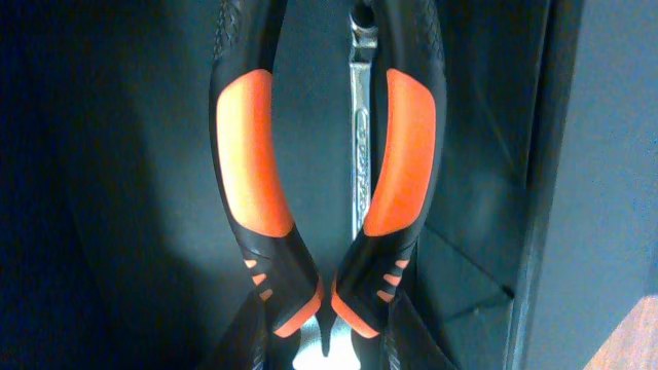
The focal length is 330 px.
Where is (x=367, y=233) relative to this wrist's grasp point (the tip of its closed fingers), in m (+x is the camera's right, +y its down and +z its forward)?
(0.010, -0.023, -0.016)

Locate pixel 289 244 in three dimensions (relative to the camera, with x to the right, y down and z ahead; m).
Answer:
(-0.009, 0.015, 0.081)

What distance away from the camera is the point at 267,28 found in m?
0.072

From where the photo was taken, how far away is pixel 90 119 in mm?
147

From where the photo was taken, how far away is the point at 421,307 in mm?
191

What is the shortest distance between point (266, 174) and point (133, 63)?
10.9 centimetres

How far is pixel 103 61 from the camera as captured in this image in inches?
5.56

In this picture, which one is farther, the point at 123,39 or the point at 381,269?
the point at 123,39

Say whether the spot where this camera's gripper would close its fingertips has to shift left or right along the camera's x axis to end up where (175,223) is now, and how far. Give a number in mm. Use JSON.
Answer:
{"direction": "left", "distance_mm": 77}

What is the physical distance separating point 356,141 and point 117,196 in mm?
119

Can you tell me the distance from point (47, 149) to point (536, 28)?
0.193m

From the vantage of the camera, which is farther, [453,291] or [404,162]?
[453,291]

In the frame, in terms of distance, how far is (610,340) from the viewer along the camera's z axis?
0.243m

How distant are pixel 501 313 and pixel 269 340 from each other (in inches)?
3.70

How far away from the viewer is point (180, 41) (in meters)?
0.145

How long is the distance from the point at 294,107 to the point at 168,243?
9.6 centimetres

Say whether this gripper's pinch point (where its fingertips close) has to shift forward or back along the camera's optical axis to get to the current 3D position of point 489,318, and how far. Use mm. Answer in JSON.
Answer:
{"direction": "forward", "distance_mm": 39}

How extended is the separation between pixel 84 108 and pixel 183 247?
79 mm

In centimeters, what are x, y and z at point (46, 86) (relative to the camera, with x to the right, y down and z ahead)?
(-11.9, -4.1, 14.0)

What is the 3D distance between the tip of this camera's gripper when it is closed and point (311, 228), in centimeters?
8.5

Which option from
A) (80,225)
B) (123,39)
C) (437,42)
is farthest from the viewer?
(80,225)

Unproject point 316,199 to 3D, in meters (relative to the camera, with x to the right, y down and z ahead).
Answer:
(-0.005, 0.008, 0.175)

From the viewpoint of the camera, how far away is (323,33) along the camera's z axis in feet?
0.487

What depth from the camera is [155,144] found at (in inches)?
6.16

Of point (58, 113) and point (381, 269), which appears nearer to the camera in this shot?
point (381, 269)

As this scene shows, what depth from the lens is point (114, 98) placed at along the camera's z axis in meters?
0.147

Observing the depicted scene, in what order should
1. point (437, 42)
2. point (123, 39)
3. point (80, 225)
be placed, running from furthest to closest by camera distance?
point (80, 225) → point (123, 39) → point (437, 42)
